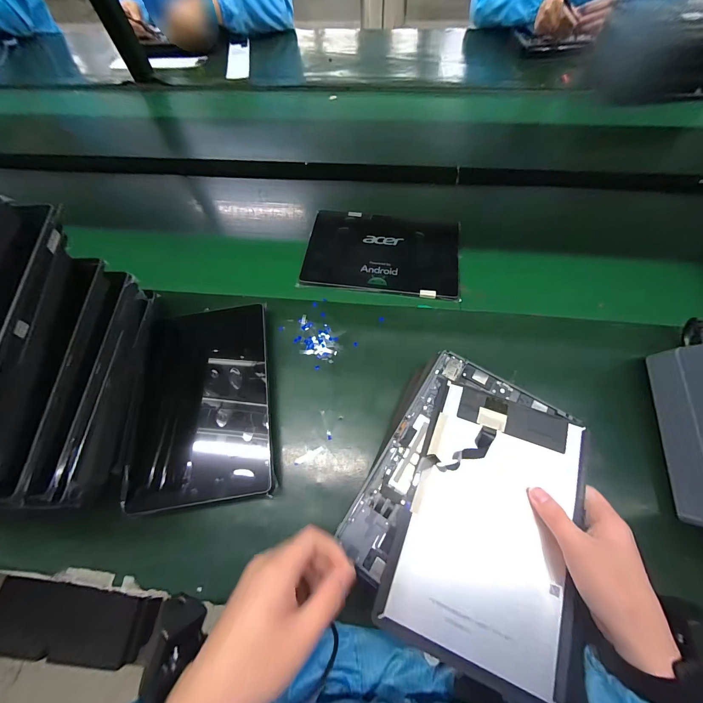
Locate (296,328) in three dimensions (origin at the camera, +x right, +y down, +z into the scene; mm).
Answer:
(-82, -34, 460)

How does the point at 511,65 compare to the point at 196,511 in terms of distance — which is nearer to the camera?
the point at 196,511

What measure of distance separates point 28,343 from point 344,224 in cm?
44.0

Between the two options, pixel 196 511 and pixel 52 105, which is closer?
pixel 196 511

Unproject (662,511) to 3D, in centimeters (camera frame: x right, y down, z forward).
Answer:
(35.3, 18.1, 34.6)

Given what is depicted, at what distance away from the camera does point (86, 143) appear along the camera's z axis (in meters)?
0.944

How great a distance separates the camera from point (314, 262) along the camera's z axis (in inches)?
19.91

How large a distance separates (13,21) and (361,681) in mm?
1784

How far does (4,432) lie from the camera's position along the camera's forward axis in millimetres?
257

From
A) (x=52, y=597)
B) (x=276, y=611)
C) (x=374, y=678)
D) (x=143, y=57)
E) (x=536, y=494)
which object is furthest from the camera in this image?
(x=52, y=597)

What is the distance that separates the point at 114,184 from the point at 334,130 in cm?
75.9

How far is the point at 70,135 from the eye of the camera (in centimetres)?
92.6

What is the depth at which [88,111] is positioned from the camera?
0.867 meters

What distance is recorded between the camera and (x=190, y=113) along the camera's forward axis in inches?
35.53

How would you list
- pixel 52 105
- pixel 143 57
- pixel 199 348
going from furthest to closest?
pixel 52 105 → pixel 143 57 → pixel 199 348

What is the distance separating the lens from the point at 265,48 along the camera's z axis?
927 mm

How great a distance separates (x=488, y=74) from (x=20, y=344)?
1.312 meters

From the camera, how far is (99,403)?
34.2 centimetres

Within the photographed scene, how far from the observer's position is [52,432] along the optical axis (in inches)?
11.60

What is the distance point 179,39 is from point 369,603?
1.409 m

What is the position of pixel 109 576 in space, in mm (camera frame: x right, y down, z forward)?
(-275, 256, 346)

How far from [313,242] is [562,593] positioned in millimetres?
539

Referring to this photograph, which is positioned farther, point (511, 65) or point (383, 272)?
point (511, 65)
